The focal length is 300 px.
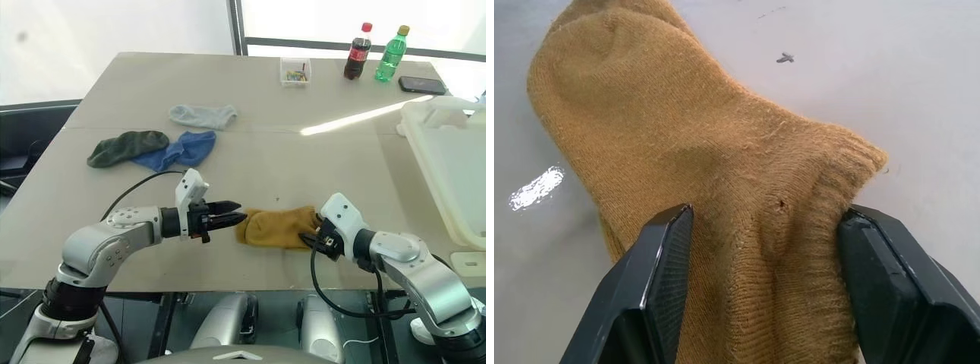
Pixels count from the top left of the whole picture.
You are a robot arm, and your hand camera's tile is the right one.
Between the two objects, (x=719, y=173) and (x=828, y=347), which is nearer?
(x=828, y=347)

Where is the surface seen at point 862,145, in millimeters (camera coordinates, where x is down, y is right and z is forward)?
(-11, 39, 89)

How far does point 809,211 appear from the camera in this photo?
0.086m

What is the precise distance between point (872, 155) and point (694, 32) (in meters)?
0.127

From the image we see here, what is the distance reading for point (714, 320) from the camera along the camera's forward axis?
0.280 ft

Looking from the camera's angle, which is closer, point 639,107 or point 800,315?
point 800,315

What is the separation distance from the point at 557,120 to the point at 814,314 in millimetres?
124

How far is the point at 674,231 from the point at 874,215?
5.2 centimetres

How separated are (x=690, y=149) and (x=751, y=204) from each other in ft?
0.116

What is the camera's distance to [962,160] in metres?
0.121

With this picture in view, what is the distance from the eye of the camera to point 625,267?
0.067 metres

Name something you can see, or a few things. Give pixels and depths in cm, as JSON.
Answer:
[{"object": "knit", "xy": [692, 152], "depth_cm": 11.2}]

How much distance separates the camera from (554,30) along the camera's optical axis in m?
0.146

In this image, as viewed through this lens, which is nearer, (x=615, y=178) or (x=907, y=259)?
(x=907, y=259)

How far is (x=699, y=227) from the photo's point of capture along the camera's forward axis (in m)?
0.100

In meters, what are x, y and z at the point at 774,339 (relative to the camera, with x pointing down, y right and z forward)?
(0.043, 0.012, 0.081)

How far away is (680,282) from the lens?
7.6cm

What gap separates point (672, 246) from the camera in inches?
2.90
